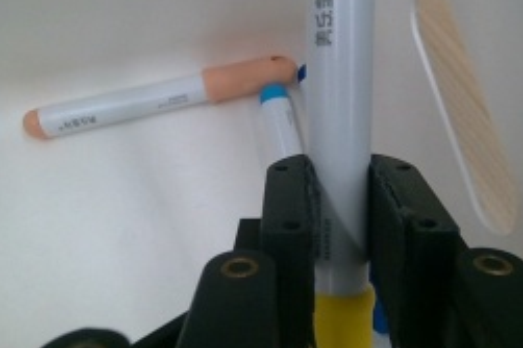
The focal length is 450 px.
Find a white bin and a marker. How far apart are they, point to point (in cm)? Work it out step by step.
White bin: at (34, 238), depth: about 21.0 cm
Marker: at (223, 82), depth: about 22.3 cm
Difference across the image: about 11.4 cm
Depth difference = 22.3 - 21.0 = 1.3 cm
Straight-line distance = sqrt(difference across the image^2 + depth difference^2) = sqrt(11.4^2 + 1.3^2) = 11.5 cm
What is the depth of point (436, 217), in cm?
7.6
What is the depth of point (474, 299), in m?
0.062
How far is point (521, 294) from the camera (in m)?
0.062
